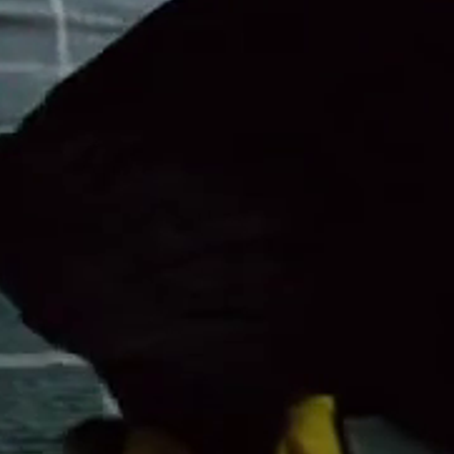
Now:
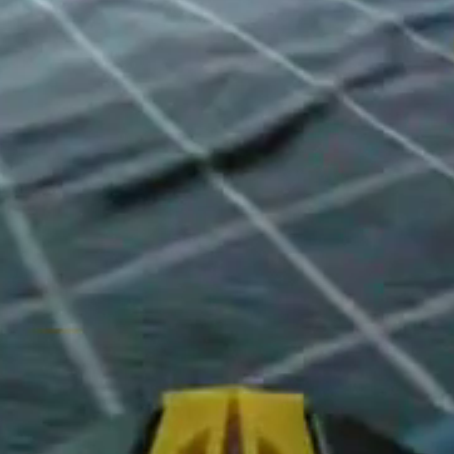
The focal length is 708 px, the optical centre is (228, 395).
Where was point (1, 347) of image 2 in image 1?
[33, 389]
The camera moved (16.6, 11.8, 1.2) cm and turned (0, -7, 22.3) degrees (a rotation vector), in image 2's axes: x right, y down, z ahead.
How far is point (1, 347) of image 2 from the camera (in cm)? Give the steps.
In image 1: (33, 389)
Lens distortion: too large to triangulate
Depth by eye ≈ 82.4 cm
